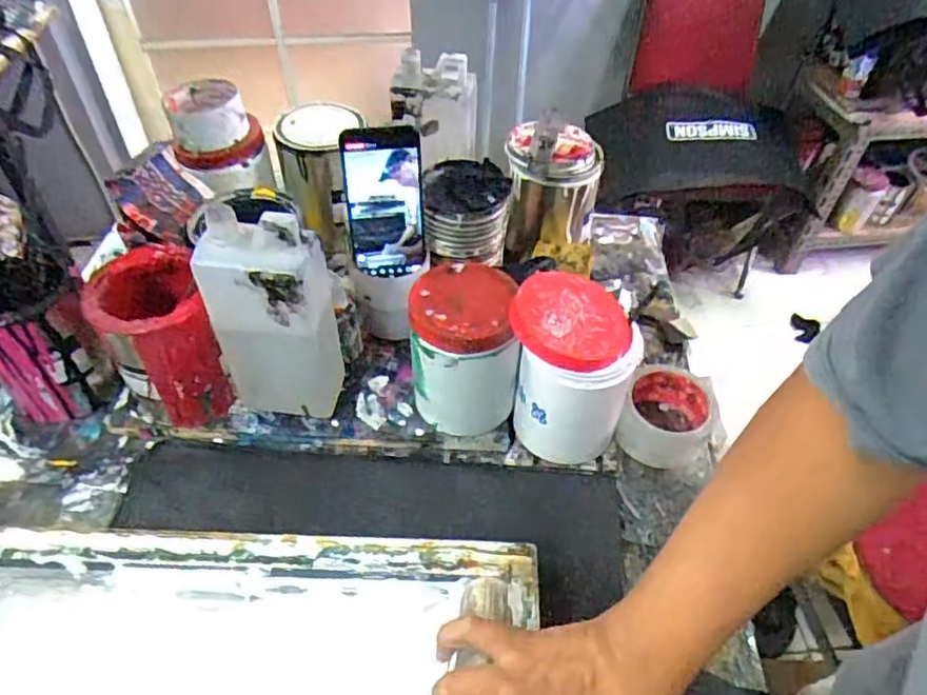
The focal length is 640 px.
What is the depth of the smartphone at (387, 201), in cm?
64.3
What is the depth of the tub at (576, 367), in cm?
59.8
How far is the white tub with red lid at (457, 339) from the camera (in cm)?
60.5
